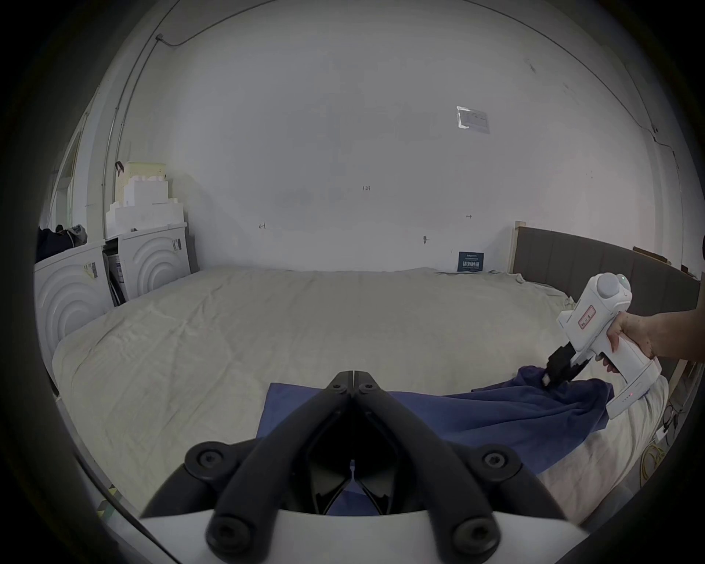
The distance from the camera to the spot at pixel 198,338 comes out to 44.4 centimetres.
From the look of it, the spot at pixel 317,151 is 103.2 centimetres from the camera.
In this image, the depth of the spot at pixel 300,422 is roughly 6.3 centimetres.
The spot at pixel 275,258 is at a depth of 123.9 centimetres.
The spot at pixel 418,242 is farther from the camera than the spot at pixel 418,397 by 85.8 centimetres.
